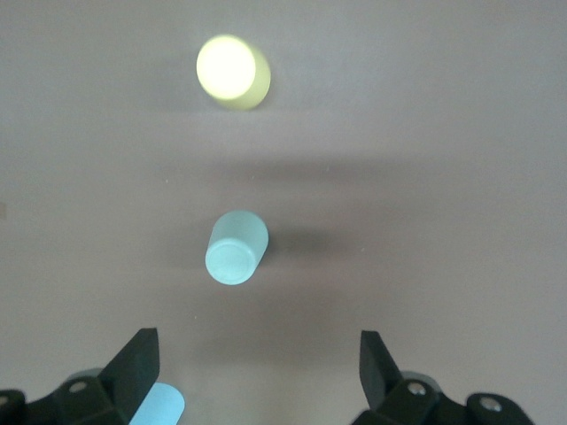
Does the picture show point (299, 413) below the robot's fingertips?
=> Yes.
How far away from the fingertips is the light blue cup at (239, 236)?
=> Looks like 223 mm.
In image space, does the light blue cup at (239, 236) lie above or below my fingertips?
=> In the picture, the light blue cup at (239, 236) is above the fingertips.
